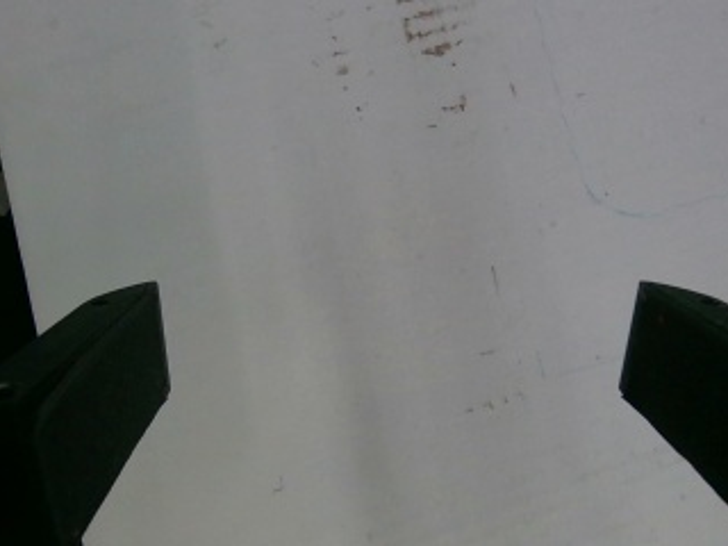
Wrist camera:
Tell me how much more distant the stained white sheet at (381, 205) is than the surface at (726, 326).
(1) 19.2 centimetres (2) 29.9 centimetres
(1) 19.2 centimetres
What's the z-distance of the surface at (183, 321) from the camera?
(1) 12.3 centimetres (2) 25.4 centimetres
(2) 25.4 centimetres
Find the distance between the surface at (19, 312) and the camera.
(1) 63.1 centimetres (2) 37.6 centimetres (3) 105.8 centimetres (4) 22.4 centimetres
(2) 37.6 centimetres
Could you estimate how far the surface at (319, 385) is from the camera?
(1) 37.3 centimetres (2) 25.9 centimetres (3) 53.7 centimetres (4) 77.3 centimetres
(2) 25.9 centimetres
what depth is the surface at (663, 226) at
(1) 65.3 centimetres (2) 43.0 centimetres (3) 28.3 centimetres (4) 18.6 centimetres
(3) 28.3 centimetres
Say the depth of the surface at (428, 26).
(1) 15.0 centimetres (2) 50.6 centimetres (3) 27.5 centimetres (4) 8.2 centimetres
(3) 27.5 centimetres
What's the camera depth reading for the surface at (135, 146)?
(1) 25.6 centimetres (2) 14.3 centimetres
(1) 25.6 centimetres
